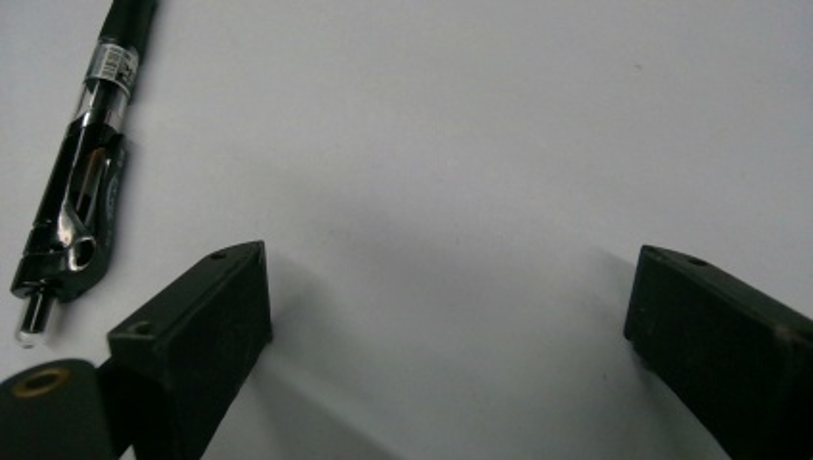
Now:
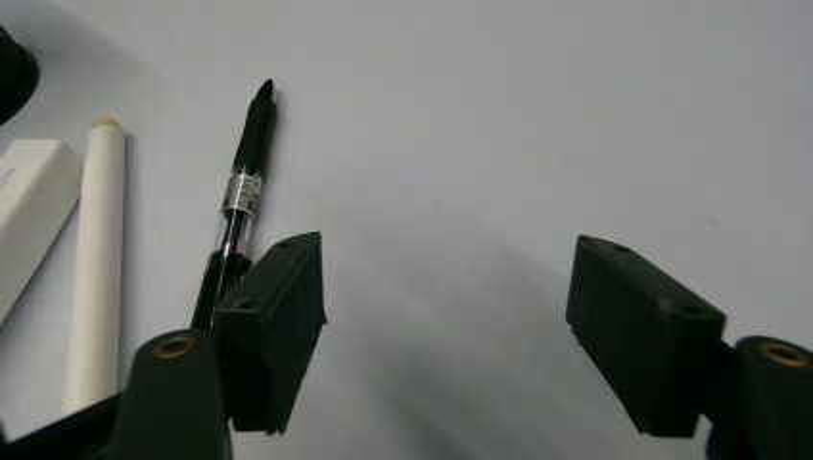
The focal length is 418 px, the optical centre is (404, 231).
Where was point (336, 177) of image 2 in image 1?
[228, 51]
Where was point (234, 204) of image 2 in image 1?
[98, 73]
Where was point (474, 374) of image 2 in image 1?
[388, 228]
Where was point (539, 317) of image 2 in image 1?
[459, 167]
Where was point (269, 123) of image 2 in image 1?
[145, 2]
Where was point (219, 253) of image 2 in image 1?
[78, 122]
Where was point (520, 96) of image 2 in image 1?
out of view
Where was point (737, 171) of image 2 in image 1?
[661, 21]
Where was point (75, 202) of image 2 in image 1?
out of view
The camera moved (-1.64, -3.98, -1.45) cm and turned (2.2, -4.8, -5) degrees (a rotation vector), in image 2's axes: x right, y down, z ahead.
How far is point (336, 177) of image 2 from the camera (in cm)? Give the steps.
Match in image 1: (228, 51)
Lens distortion: small
Without the rotation = (228, 51) rotated by (-2.2, 4.8, 5) degrees = (285, 62)
Disparity in y = 62 - 177 = -115 px
Pixels from centre = 62 - 231 = -169 px
Depth = (focal length × move down - pixels from centre × move ahead) / disparity = (418 × (-3.98) - (-169) × (-1.45)) / (-115) = (-1663.64 - 245.05) / (-115) = -1908.69 / (-115) = 16.6 cm
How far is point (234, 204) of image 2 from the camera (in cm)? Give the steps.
Match in image 1: (98, 73)
Lens distortion: small
Without the rotation = (98, 73) rotated by (-2.2, 4.8, 5) degrees = (165, 76)
Disparity in y = 76 - 204 = -128 px
Pixels from centre = 76 - 231 = -155 px
Depth = (focal length × move down - pixels from centre × move ahead) / disparity = (418 × (-3.98) - (-155) × (-1.45)) / (-128) = (-1663.64 - 224.75) / (-128) = -1888.39 / (-128) = 14.8 cm
